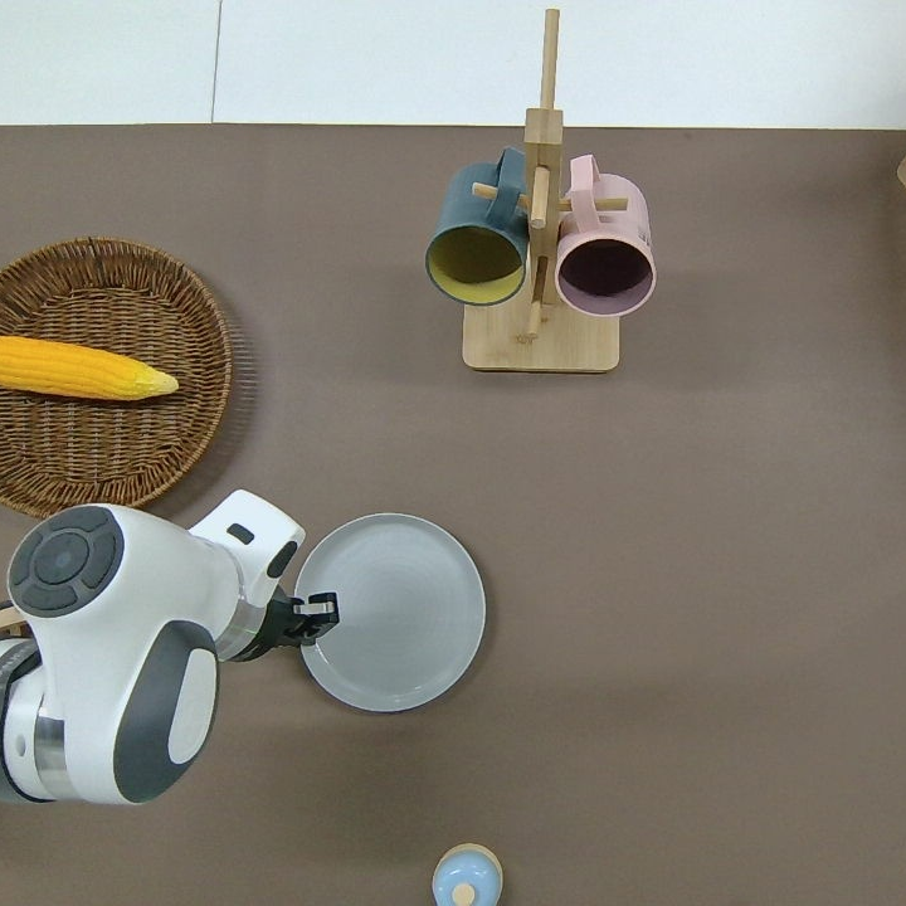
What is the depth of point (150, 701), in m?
0.512
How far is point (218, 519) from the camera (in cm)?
65.8
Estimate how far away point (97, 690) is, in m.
0.499
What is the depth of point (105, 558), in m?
0.500
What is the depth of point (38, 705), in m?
0.507
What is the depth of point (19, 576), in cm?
49.8
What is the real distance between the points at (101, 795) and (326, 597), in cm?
26.5
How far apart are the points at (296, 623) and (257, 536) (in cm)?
11.9
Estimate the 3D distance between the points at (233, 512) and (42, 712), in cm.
19.5
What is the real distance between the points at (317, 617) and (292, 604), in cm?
3.9
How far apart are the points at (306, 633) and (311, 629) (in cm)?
1.4
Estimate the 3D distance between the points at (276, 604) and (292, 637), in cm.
7.1
